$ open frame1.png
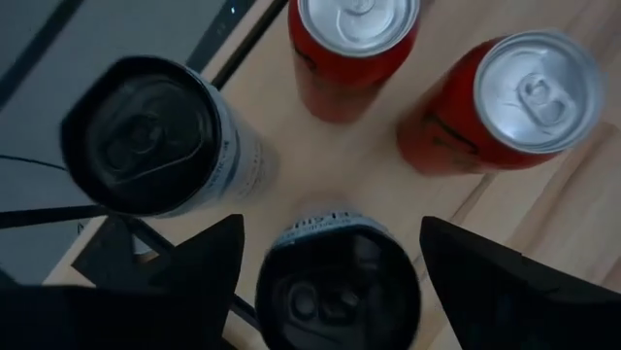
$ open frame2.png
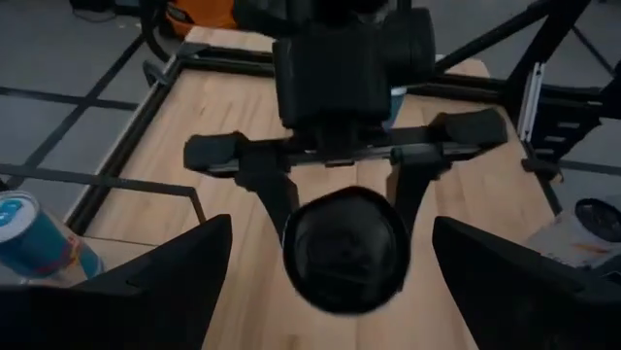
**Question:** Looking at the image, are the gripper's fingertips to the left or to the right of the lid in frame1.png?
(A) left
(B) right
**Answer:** (A) left

